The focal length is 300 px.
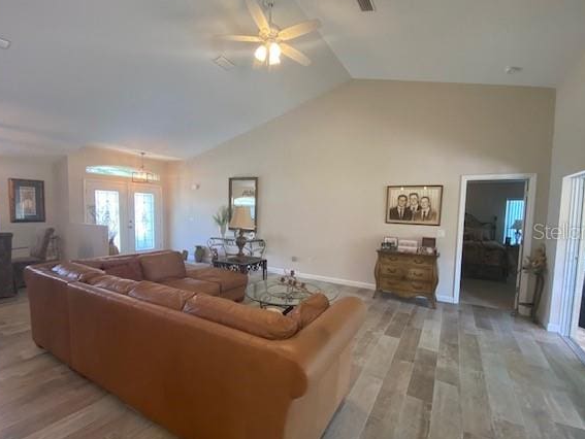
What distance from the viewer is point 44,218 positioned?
6329mm

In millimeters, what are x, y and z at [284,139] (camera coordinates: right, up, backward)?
(-163, 1659, -6253)

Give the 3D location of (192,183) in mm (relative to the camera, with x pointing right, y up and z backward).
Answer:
(-2580, 909, -7780)

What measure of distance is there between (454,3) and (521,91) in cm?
224

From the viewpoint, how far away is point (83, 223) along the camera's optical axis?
6.27m

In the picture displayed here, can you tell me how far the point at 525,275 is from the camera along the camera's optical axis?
4240mm

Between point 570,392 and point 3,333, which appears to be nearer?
point 570,392

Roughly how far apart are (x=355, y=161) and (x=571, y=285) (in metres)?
3.53

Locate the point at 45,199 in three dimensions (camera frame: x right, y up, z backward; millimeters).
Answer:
(-5156, 410, -6365)

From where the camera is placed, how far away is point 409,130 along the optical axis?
4948mm

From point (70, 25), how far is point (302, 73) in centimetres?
301

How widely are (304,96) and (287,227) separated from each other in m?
2.59

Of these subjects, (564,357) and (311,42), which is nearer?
(564,357)

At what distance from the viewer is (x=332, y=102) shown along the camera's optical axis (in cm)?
564

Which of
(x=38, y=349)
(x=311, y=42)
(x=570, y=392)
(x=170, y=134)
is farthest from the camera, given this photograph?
(x=170, y=134)

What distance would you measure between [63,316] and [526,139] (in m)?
5.86

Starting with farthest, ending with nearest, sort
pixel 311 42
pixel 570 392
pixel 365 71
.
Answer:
pixel 365 71, pixel 311 42, pixel 570 392

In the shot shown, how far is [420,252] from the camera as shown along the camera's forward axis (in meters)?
4.52

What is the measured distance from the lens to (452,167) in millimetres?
4652

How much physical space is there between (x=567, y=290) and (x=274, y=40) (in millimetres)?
4456

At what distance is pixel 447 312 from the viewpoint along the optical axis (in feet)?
13.9

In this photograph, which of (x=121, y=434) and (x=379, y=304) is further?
(x=379, y=304)

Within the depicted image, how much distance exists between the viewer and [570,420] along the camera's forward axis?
204 cm
